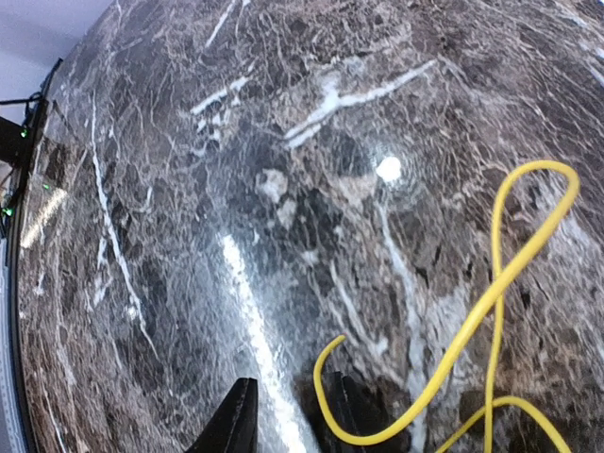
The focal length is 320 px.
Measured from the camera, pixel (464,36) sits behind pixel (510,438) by 0.036 metres.
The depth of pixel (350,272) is 0.106 metres.
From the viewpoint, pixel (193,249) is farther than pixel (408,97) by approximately 0.032 metres.
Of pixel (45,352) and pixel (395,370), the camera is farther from pixel (45,352).
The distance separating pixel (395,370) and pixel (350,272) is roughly 0.036 metres.
